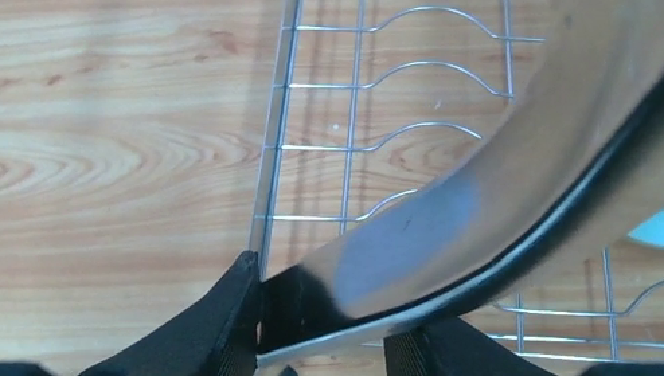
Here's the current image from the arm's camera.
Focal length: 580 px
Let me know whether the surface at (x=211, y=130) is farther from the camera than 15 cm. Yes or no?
Yes

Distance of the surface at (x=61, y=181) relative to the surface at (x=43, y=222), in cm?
Roughly 2.6 cm

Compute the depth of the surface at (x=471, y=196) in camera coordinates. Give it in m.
Roughly 0.078 m

